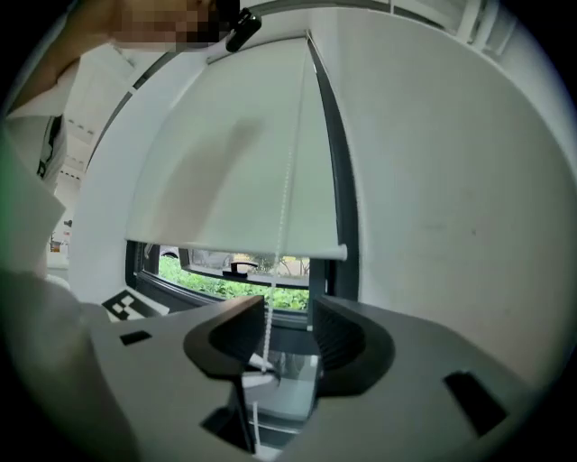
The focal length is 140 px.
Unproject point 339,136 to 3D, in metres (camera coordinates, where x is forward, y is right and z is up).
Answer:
(0.244, 0.107, 0.194)

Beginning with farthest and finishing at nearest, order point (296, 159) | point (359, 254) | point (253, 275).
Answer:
point (253, 275)
point (296, 159)
point (359, 254)

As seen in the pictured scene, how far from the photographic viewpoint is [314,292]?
238 millimetres

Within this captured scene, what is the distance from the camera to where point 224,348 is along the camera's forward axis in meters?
0.052

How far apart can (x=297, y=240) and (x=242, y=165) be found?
0.189 m

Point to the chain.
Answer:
(284,207)

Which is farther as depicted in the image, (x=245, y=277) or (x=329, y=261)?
(x=245, y=277)

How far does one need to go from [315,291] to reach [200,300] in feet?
0.926

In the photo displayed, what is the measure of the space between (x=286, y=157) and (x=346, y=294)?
0.267 m

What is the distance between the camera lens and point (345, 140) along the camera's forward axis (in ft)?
0.786

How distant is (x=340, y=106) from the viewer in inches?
9.67

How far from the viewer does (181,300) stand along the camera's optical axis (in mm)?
306

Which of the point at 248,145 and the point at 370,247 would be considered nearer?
the point at 370,247

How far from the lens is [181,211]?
0.266 metres

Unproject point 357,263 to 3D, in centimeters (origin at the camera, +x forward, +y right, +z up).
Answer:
(20.0, 11.0, -5.6)

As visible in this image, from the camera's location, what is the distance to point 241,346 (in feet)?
0.207

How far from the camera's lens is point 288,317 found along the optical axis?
25.1 centimetres

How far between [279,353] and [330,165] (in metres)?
0.408
